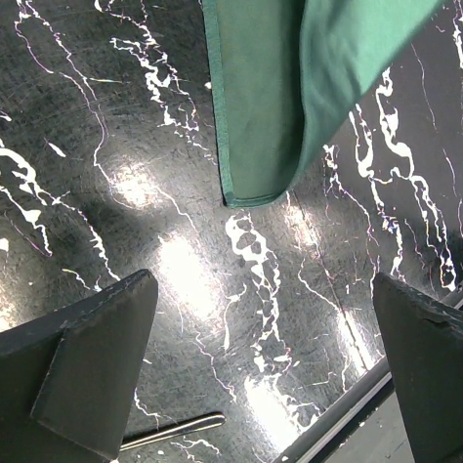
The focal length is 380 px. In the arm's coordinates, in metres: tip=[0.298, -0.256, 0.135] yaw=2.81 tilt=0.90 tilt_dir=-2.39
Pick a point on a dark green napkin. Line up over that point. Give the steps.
Dark green napkin: at (295, 58)
Spot straight below the gripper: (175, 244)
Offset right in the picture: about 0.090 m
Offset up in the picture: about 0.135 m
Picture right, in the arm's axes = (cos(yaw), sin(yaw)) = (cos(2.81), sin(2.81)) = (-0.946, 0.326)
Picture up, in the arm's axes = (-sin(yaw), cos(yaw)) = (-0.326, -0.946)
Move = offset right * picture right + offset up * picture up = 0.090 * (-0.946, 0.326) + 0.135 * (-0.326, -0.946) = (-0.129, -0.098) m
Goal = tip + move = (0.298, -0.256) + (-0.129, -0.098) = (0.169, -0.354) m
Distance to move = sqrt((-0.129)^2 + (-0.098)^2) = 0.162 m
Lined up already (within 0.02 m)? 0.162 >= 0.02, so no
